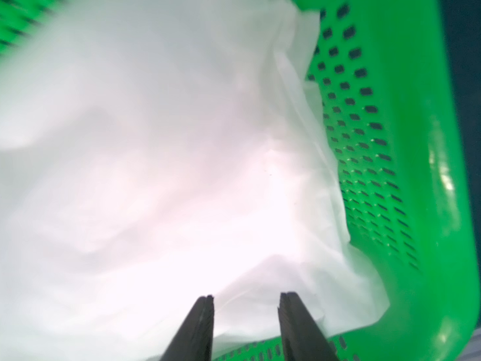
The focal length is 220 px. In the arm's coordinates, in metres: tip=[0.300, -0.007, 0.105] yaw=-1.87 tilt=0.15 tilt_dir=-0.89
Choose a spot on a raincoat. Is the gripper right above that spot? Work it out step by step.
Raincoat: pixel (131, 171)
Spot straight below the gripper: (240, 232)
Error right in the image ≈ -0.068 m
Error up in the image ≈ 0.044 m
Image right, in the arm's axes = (cos(yaw), sin(yaw)) = (cos(-1.87), sin(-1.87)) = (-0.295, -0.956)
Image up, in the arm's axes = (-sin(yaw), cos(yaw)) = (0.956, -0.295)
Move = error right × image right + error up × image up = -0.068 × (-0.295, -0.956) + 0.044 × (0.956, -0.295) = (0.062, 0.052) m
Goal = tip + move = (0.300, -0.007) + (0.062, 0.052) = (0.362, 0.045) m
Distance to move = √(0.062² + 0.052²) = 0.081 m
Lined up (within 0.02 m)? 0.081 ≥ 0.02, so no
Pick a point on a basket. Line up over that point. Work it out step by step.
Basket: pixel (431, 203)
Spot straight below the gripper: (240, 232)
Error right in the image ≈ 0.080 m
Error up in the image ≈ 0.042 m
Image right, in the arm's axes = (cos(yaw), sin(yaw)) = (cos(-1.87), sin(-1.87)) = (-0.295, -0.956)
Image up, in the arm's axes = (-sin(yaw), cos(yaw)) = (0.956, -0.295)
Move = error right × image right + error up × image up = 0.080 × (-0.295, -0.956) + 0.042 × (0.956, -0.295) = (0.017, -0.089) m
Goal = tip + move = (0.300, -0.007) + (0.017, -0.089) = (0.317, -0.096) m
Distance to move = √(0.017² + (-0.089)²) = 0.091 m
Lined up before moving (within 0.02 m)? 0.091 ≥ 0.02, so no
